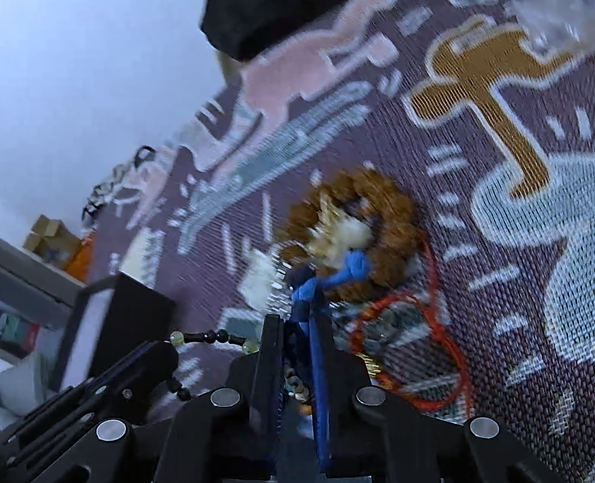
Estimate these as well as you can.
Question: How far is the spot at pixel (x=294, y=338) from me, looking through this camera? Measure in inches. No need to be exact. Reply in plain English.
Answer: That's 5 inches.

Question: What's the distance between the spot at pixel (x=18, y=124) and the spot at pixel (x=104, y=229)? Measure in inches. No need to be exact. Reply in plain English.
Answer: They're about 71 inches apart.

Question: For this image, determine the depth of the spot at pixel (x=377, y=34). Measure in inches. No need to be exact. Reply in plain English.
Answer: 13 inches from the camera.

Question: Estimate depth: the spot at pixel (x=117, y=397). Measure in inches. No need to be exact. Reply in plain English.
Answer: Estimated at 6 inches.

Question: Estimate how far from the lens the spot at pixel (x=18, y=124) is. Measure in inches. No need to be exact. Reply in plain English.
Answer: Roughly 64 inches.

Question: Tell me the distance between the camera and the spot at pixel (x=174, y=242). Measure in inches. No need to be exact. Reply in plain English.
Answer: It's roughly 15 inches from the lens.

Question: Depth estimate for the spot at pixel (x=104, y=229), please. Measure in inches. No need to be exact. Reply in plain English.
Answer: 22 inches.

